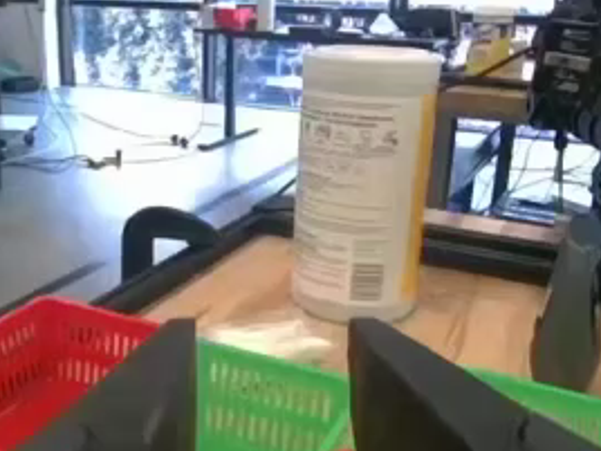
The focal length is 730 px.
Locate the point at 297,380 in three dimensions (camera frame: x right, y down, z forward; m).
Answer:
(-0.003, 0.089, 0.423)

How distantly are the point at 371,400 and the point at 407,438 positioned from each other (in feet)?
0.04

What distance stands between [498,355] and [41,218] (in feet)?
10.58

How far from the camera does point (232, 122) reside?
16.232ft

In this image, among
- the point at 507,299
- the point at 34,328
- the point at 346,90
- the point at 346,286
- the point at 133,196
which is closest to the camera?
the point at 34,328

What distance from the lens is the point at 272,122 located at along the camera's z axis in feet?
16.96

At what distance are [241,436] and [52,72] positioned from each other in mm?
5541

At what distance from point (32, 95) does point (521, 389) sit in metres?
5.65

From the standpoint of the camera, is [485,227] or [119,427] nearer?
[119,427]

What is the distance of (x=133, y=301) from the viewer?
59.3cm

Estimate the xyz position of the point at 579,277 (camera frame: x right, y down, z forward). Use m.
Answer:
(0.176, 0.033, 0.485)

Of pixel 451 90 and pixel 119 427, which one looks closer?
pixel 119 427

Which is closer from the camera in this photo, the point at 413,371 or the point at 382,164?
the point at 413,371

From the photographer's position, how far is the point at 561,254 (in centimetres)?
49.2

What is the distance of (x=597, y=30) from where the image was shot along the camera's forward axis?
0.53m

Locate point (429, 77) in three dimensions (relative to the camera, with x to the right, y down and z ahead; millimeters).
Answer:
(95, -112, 562)

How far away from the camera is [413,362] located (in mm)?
91

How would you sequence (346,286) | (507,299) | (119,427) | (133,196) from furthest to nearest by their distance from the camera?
(133,196) > (507,299) > (346,286) > (119,427)

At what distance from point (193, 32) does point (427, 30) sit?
1.97 m

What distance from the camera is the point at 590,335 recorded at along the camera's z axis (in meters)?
0.49

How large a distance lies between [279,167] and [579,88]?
4.04m

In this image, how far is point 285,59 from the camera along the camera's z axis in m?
4.92

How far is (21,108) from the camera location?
16.864 feet
